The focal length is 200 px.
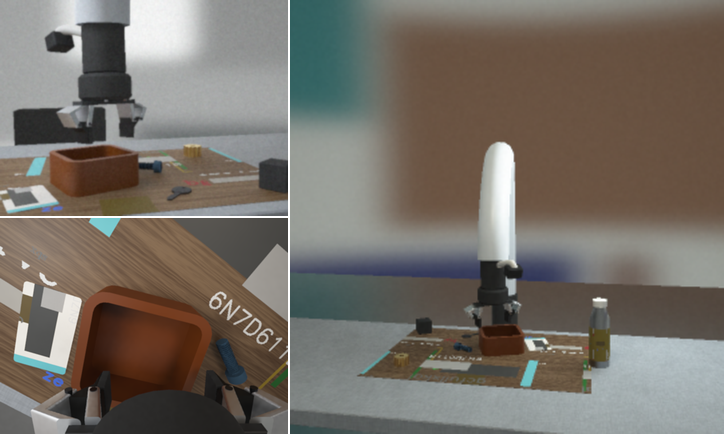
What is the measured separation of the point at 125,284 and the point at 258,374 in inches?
6.55

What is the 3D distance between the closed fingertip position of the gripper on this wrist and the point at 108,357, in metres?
0.07

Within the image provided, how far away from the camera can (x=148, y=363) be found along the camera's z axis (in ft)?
0.67

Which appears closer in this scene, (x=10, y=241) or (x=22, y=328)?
(x=10, y=241)

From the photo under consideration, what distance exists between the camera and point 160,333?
0.19 meters

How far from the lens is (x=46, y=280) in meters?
0.18

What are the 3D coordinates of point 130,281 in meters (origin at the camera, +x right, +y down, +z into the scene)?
(-0.013, -0.041, 0.181)

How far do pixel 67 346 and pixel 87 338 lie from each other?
5.9 centimetres

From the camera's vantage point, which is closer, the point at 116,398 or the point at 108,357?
the point at 116,398

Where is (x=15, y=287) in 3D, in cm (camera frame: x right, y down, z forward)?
(-11.9, -3.6, 18.4)

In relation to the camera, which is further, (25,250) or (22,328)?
(22,328)

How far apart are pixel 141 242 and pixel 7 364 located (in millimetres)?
184

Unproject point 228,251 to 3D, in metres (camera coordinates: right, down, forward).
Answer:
(0.073, -0.065, 0.173)

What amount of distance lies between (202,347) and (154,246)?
0.312 ft

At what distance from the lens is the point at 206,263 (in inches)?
6.93

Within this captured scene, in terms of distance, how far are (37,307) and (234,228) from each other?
0.19 metres

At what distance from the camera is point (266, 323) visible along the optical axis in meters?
0.19

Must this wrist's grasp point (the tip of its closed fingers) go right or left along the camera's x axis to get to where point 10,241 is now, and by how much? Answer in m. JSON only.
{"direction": "left", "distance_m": 0.126}

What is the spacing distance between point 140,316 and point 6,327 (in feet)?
0.44

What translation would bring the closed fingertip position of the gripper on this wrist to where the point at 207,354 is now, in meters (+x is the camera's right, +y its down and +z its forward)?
(0.054, -0.015, 0.056)

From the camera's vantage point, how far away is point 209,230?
6.60 inches

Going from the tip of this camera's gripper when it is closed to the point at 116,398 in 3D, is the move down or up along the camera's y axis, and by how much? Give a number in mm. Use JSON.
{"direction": "down", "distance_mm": 19}

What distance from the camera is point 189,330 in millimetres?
187

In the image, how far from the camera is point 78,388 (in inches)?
6.57

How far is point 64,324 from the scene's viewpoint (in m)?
0.19
